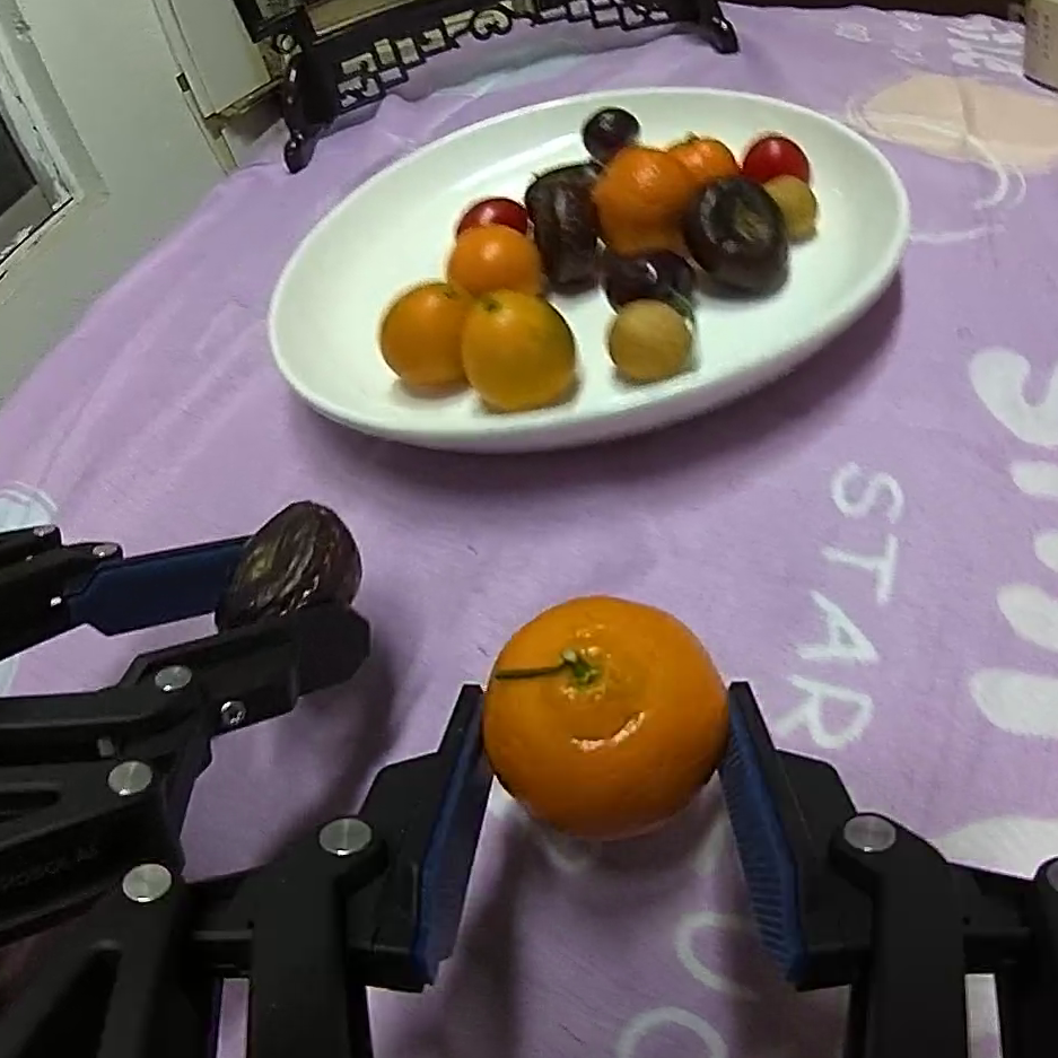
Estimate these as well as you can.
Q1. With the gripper opened to 0.7 in, will the tangerine at (604, 706) fit between the fingers?
A1. no

Q2. the white plate vs the tangerine at (604, 706), which is further away
A2. Looks like the white plate.

Q3. How far from the camera would you say the dark wrinkled fruit at (303, 558) is? Round it.
A3. Close to 6 in.

